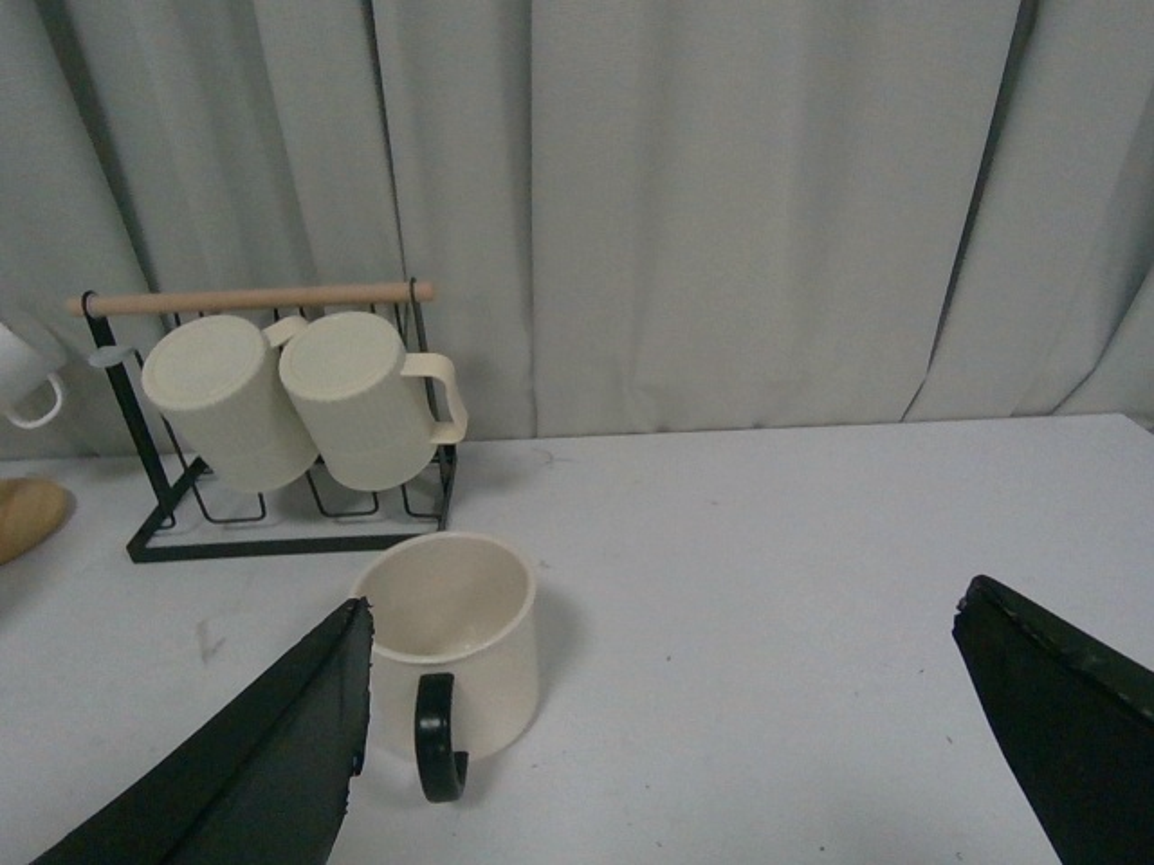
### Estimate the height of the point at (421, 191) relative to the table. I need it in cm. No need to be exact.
About 23 cm.

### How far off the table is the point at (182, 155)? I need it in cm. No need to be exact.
About 26 cm.

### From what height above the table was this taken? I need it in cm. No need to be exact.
About 33 cm.

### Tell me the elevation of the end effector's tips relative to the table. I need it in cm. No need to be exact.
About 26 cm.

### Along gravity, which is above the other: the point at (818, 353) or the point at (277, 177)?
The point at (277, 177).

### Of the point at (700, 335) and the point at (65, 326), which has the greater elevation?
The point at (65, 326).

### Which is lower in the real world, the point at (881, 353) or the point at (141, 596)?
The point at (141, 596).

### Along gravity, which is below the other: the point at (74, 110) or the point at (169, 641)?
The point at (169, 641).

